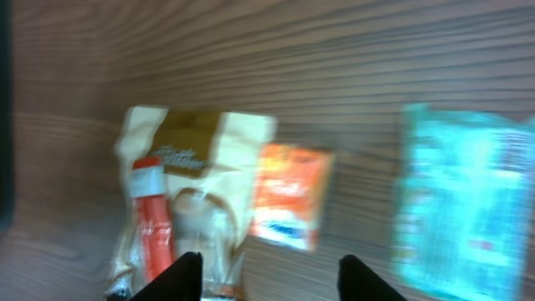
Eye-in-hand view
Does the small orange box at (292, 181) lie within 20 millimetres of the gripper's line of approach? Answer yes or no.
no
In image terms, is the needed movement of the snack bag at (476, 154) to the left or to the right to align it with the gripper?
left
